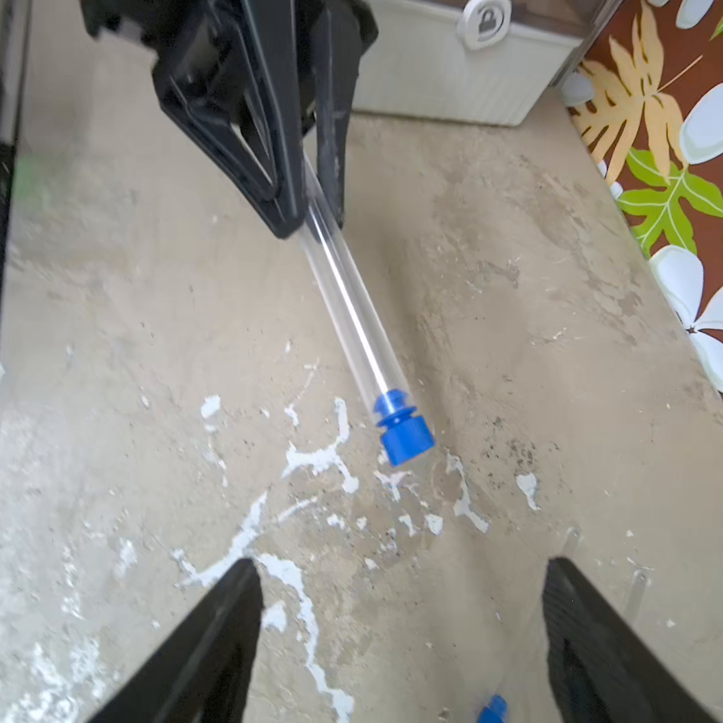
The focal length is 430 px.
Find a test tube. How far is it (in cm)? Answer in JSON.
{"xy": [358, 324], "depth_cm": 14.2}
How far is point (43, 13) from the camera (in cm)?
41.9
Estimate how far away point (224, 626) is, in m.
0.075
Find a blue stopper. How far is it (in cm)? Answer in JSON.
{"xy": [405, 437], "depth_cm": 13.0}
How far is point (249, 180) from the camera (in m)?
0.160
